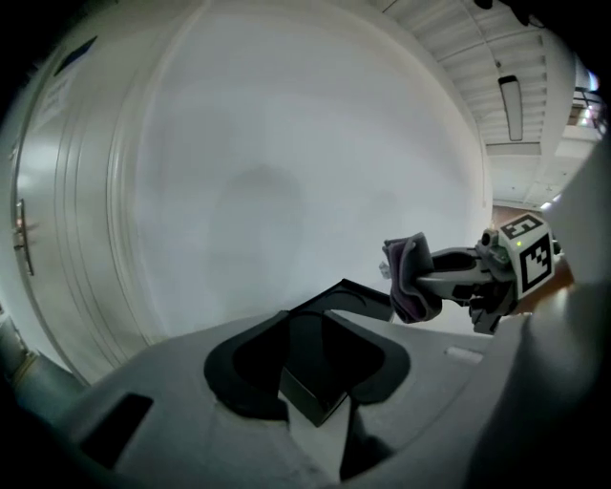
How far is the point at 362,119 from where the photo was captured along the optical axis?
331 mm

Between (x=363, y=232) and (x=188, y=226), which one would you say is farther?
(x=363, y=232)

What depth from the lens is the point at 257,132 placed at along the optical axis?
0.839 ft

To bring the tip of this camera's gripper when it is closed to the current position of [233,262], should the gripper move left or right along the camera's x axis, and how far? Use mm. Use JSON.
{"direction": "left", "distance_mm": 168}

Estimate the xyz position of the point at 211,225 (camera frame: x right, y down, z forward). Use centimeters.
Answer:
(-19.6, -3.3, 26.8)

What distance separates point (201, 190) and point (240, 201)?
8.3 cm

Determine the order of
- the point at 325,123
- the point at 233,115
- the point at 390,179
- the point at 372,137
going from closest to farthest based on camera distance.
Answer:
1. the point at 233,115
2. the point at 325,123
3. the point at 372,137
4. the point at 390,179

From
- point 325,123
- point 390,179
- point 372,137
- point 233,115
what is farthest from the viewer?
point 390,179

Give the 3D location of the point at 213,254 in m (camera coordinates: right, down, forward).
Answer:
(-0.200, 0.028, 0.281)

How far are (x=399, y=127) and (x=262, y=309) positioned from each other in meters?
0.746

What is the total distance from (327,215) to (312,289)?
203 mm

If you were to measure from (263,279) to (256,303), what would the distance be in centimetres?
6.8

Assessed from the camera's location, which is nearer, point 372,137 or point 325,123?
point 325,123

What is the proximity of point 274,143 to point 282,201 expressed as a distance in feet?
0.430

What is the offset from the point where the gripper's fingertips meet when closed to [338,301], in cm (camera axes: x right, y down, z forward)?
(5.8, 6.7, 16.5)

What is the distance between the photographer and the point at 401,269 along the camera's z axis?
16.2 cm

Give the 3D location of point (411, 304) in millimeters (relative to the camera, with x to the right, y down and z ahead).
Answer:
(138, 81, 154)

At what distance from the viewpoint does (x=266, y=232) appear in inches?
12.26

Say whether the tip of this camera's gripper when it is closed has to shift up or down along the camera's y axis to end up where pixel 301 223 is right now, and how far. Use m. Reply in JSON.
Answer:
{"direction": "up", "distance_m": 0.095}

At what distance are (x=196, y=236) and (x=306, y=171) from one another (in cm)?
28.3

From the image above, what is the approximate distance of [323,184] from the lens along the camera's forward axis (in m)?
0.334

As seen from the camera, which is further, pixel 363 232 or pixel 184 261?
pixel 363 232

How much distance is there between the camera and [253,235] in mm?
303

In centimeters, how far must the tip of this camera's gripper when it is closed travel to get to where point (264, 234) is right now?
23.4

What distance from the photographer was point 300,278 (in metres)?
0.362

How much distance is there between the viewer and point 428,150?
47.1 cm

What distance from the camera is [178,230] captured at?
0.245m
